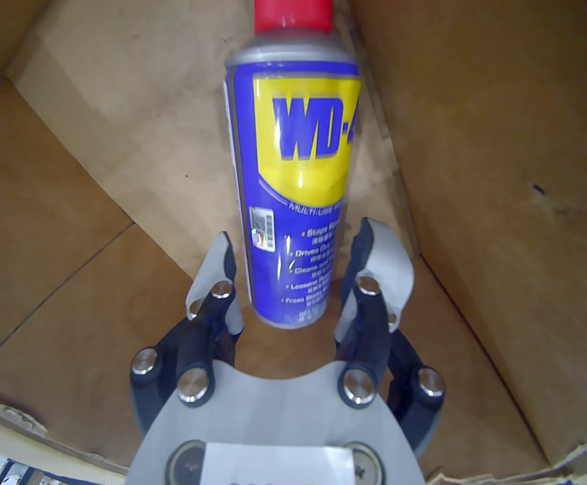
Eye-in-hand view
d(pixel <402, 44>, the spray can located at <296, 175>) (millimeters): 64
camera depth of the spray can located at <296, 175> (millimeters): 93
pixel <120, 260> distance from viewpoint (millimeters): 176
